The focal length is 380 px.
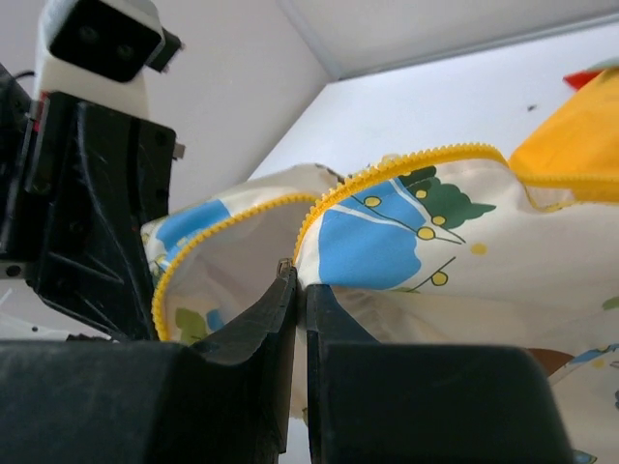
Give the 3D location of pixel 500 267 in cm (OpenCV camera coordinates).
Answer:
(6.1, 1.3, 12.7)

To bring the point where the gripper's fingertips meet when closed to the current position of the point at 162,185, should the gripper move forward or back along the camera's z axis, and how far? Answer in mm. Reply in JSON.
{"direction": "forward", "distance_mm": 55}

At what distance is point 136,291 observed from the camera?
0.540ft

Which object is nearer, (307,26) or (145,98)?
(145,98)

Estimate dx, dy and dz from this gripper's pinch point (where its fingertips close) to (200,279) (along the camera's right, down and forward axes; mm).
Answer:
(-45, 3, 16)

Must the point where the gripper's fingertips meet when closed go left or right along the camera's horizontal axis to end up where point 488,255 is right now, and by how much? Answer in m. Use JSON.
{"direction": "right", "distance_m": 0.063}

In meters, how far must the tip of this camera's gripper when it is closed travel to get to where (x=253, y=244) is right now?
0.034

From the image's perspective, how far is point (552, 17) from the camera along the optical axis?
55.0 cm

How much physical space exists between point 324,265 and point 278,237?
0.167ft

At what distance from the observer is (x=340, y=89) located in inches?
35.39

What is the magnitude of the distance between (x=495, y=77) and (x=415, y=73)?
193 mm

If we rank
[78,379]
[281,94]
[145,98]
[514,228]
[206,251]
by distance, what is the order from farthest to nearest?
[281,94], [145,98], [206,251], [514,228], [78,379]

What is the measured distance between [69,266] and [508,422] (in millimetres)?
213

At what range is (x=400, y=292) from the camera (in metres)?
0.126

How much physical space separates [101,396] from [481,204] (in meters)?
0.128

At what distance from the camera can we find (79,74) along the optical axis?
0.622 ft

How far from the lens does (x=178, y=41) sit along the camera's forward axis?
209 millimetres

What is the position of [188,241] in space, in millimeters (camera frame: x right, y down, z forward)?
(-56, 5, 163)

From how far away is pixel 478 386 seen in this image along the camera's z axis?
3.1 cm

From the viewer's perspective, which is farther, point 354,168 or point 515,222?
point 354,168

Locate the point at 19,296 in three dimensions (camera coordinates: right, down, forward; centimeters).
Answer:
(-37.3, 8.4, 46.9)

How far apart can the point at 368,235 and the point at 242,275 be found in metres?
0.071

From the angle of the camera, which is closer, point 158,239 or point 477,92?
point 158,239

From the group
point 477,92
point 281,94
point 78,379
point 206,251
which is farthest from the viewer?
point 281,94

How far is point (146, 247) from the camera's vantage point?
6.87 inches

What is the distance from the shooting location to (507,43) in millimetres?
596

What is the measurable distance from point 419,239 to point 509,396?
0.321ft
